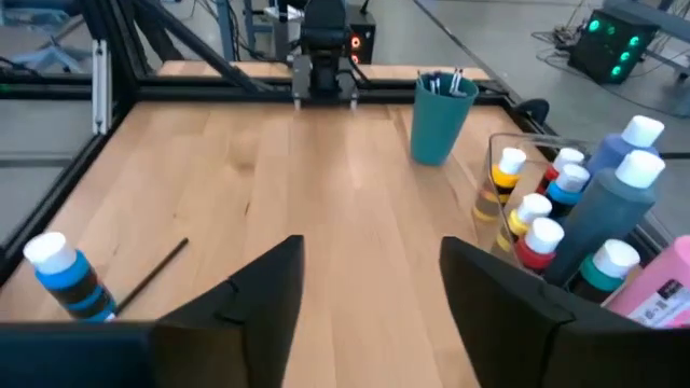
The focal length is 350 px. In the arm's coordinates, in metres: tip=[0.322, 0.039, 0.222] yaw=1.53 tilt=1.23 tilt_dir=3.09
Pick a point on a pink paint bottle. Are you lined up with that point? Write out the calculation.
Pink paint bottle: pixel (652, 301)
Where the gripper would land if lowered vertically: below the picture
Error right in the picture ~ 0.238 m
Error up in the picture ~ 0.082 m
Picture right, in the arm's axes = (cos(yaw), sin(yaw)) = (cos(1.53), sin(1.53)) = (0.041, 0.999)
Picture up, in the arm's axes = (-sin(yaw), cos(yaw)) = (-0.999, 0.041)
Move = error right * picture right + error up * picture up = 0.238 * (0.041, 0.999) + 0.082 * (-0.999, 0.041) = (-0.072, 0.241) m
Goal = tip + move = (0.322, 0.039) + (-0.072, 0.241) = (0.250, 0.280) m
Length of the move = sqrt((-0.072)**2 + 0.241**2) = 0.252 m
Lined up (within 0.02 m)? 0.252 >= 0.02, so no
